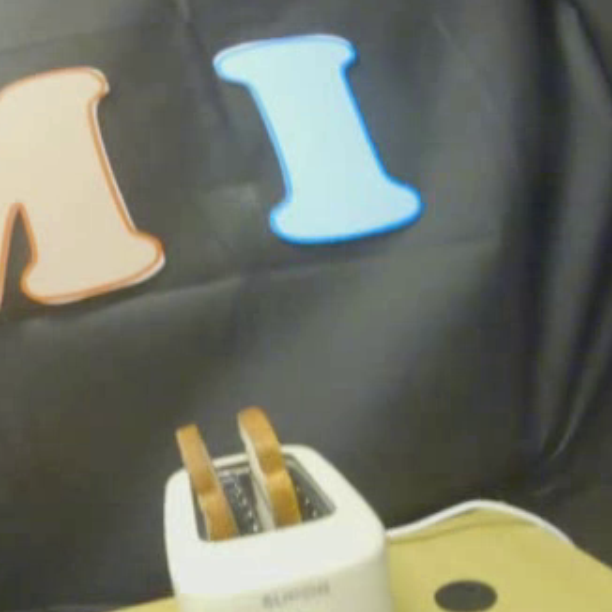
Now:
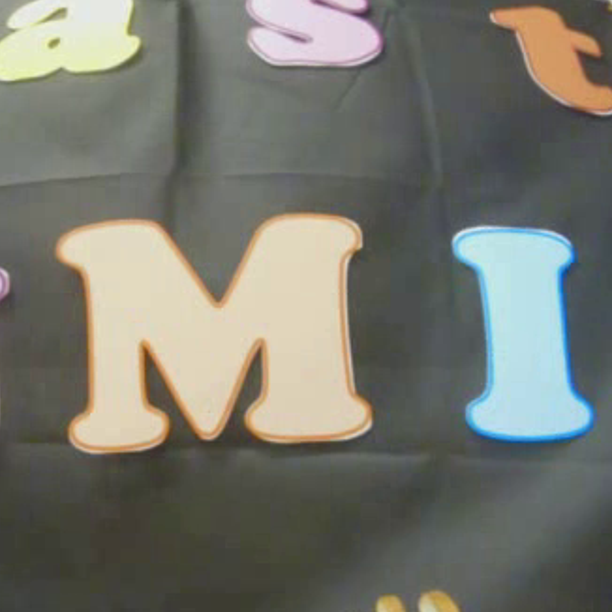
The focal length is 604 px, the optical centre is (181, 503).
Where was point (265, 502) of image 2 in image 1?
[73, 371]
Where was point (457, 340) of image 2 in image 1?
[240, 155]
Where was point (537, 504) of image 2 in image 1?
[382, 303]
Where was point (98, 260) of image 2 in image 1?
out of view
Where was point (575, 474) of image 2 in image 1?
[417, 262]
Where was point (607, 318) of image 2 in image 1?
[410, 103]
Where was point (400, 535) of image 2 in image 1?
[232, 372]
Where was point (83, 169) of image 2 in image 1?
out of view
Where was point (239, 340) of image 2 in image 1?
out of view
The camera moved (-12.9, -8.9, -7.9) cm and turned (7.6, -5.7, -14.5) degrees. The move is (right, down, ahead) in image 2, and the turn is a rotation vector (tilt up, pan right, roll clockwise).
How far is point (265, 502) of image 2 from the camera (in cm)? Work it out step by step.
Same point in image 1: (73, 371)
Lens distortion: too large to triangulate
Depth ≈ 72.8 cm
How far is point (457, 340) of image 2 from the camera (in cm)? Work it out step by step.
Same point in image 1: (240, 155)
Lens distortion: too large to triangulate
Depth ≈ 66.6 cm
